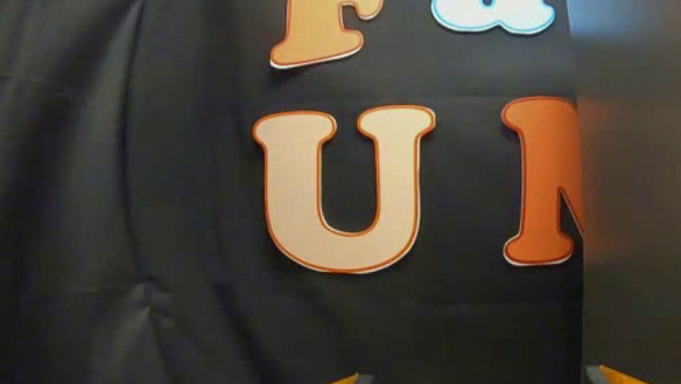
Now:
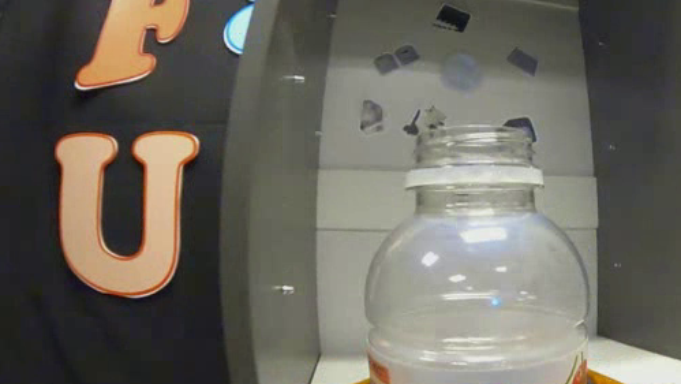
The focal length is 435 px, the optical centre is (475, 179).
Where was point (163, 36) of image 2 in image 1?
[364, 12]
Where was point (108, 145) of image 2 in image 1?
[325, 122]
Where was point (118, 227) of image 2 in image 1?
[343, 204]
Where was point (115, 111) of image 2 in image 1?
[327, 88]
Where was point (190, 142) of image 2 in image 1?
[426, 115]
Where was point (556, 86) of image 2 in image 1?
out of view
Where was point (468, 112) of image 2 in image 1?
out of view
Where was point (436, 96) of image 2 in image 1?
out of view
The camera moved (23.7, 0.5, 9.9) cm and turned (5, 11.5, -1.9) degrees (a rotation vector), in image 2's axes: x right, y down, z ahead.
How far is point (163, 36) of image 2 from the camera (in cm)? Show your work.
Same point in image 1: (364, 12)
Lens distortion: too large to triangulate
Depth by eye ≈ 62.5 cm
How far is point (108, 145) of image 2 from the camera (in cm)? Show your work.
Same point in image 1: (325, 122)
Lens distortion: too large to triangulate
Depth by eye ≈ 55.7 cm
